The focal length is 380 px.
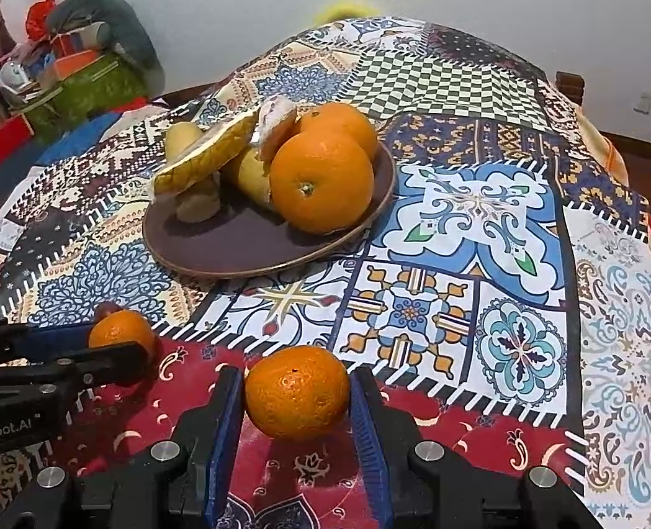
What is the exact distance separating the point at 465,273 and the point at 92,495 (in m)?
0.198

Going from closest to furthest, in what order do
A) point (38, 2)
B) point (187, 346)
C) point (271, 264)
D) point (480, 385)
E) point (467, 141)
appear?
point (480, 385)
point (187, 346)
point (271, 264)
point (467, 141)
point (38, 2)

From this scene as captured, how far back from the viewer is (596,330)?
18.3cm

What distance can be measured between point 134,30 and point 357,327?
175.1 cm

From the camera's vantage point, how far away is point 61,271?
263mm

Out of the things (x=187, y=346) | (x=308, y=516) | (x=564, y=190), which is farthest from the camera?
(x=564, y=190)

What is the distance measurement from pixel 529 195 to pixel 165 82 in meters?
1.799

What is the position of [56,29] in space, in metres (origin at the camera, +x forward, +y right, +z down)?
(1.205, -1.205, -1.130)

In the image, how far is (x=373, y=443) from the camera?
8.3 cm

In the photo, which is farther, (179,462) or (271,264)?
(271,264)

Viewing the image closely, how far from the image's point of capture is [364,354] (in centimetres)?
17.8

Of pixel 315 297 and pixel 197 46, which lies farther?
pixel 197 46

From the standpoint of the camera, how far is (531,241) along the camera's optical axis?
22.8 centimetres

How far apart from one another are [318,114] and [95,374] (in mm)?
218

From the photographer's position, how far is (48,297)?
242 mm

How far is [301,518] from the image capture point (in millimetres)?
121

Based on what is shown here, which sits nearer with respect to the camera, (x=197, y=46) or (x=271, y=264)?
(x=271, y=264)

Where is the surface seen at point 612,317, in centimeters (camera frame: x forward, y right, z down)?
(18.5, 17.7, 2.9)

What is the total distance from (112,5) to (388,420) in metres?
1.834

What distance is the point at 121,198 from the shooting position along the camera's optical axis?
1.063ft

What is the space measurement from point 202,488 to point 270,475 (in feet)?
0.274

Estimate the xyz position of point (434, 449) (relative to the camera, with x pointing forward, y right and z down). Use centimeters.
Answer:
(7.6, 2.5, 4.1)

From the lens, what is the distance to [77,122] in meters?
1.287
